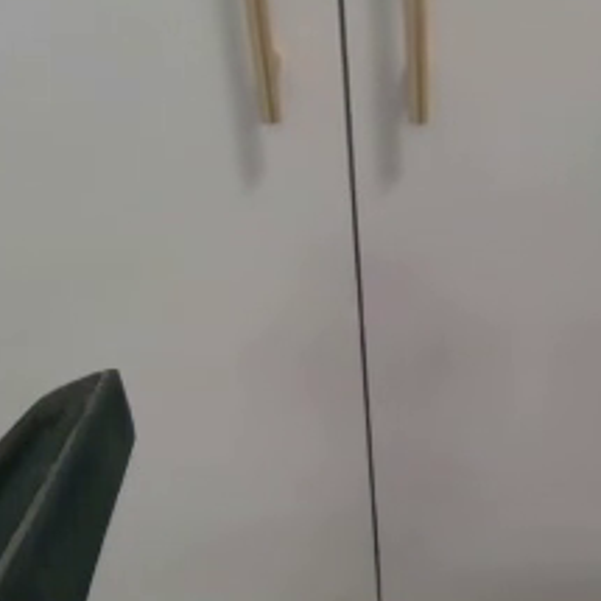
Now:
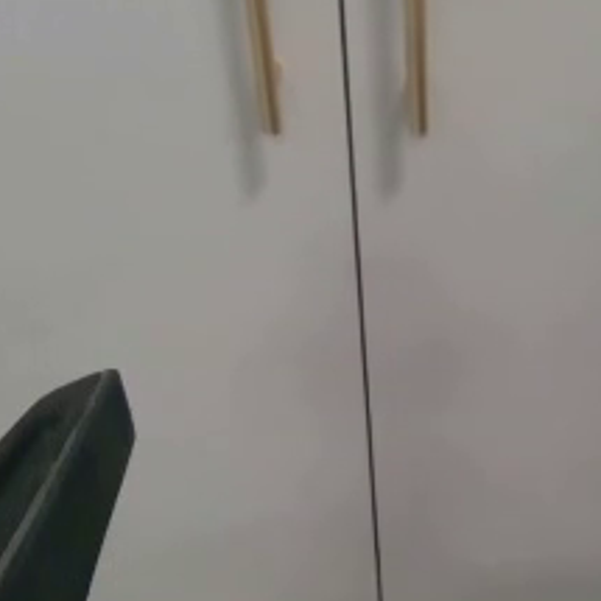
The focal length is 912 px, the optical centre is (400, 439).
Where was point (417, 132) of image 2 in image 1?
[416, 122]
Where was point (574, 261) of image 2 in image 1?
[574, 254]
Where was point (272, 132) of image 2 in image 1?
[270, 121]
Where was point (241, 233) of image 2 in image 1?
[240, 226]
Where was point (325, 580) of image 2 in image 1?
[325, 575]
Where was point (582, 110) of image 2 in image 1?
[583, 101]
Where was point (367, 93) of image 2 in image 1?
[366, 84]
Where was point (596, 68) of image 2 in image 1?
[597, 59]
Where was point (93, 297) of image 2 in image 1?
[91, 291]
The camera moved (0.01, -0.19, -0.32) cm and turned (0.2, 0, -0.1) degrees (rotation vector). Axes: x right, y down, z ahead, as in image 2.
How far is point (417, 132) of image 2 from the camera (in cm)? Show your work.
Same point in image 1: (416, 122)
Lens distortion: small
Corrected for the turn = (416, 122) rotated by (-0.2, 0, 0.1) degrees = (417, 126)
Disparity in y = 126 - 132 = -6 px, too small to triangulate
Depth ~ 52.3 cm
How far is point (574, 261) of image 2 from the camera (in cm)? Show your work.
Same point in image 1: (574, 254)
Lens distortion: small
Corrected for the turn = (574, 254) rotated by (-0.2, 0, 0.1) degrees = (574, 258)
Disparity in y = 258 - 261 = -3 px, too small to triangulate
Depth ~ 57.1 cm
